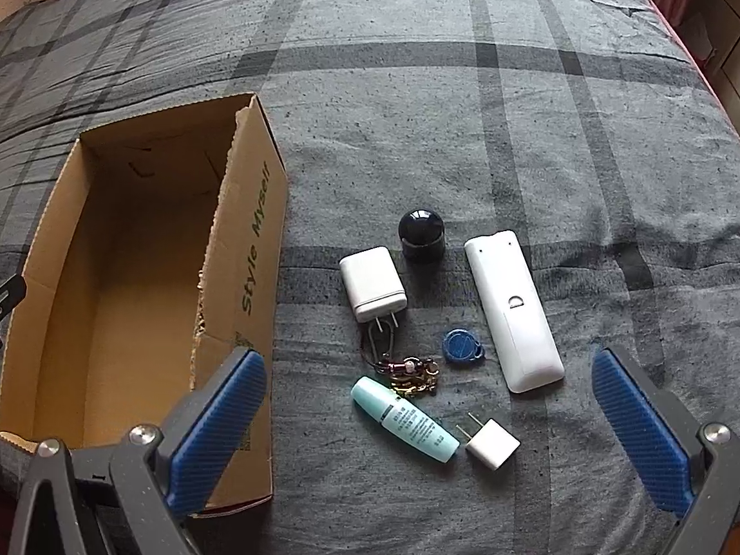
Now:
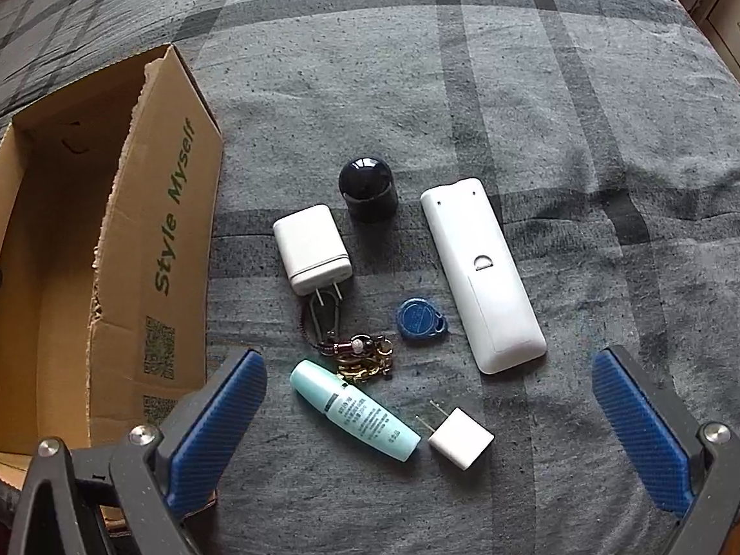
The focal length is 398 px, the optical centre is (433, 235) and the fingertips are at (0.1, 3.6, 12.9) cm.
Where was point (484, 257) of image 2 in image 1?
[517, 297]
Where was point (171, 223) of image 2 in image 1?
[253, 253]
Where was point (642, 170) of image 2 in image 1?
[650, 226]
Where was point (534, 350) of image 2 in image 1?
[554, 375]
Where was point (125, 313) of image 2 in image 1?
[222, 328]
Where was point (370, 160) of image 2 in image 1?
[424, 212]
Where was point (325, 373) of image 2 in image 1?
[382, 388]
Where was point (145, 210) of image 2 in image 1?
[237, 241]
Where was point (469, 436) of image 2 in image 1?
[499, 442]
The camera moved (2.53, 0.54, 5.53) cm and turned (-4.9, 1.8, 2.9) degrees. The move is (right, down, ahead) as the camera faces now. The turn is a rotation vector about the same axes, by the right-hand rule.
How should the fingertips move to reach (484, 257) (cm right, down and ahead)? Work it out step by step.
Same point in image 1: (517, 297)
Lens distortion: too large to triangulate
Estimated depth ≈ 25.8 cm
Right of the camera = (x − centre x) × depth ÷ focal length = (484 − 433) × 25.8 ÷ 398 = 3.3 cm
Down from the camera = (y − centre y) × depth ÷ focal length = (257 − 235) × 25.8 ÷ 398 = 1.4 cm
Offset = (right, down, depth) − fingertips = (3.3, 1.4, 25.8) − (0.1, 3.6, 12.9) = (3.2, -2.2, 12.9) cm
If I closed now, would that point be between the fingertips? no
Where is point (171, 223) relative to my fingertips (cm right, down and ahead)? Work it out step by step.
Same point in image 1: (253, 253)
Lens distortion: too large to triangulate
Estimated depth ≈ 21.0 cm
Right of the camera ≈ -16.4 cm
Down from the camera ≈ -0.8 cm
Offset = (right, down, depth) − fingertips = (-16.4, -0.8, 21.0) − (0.1, 3.6, 12.9) = (-16.5, -4.4, 8.1) cm
If I closed now, would that point be between the fingertips? no
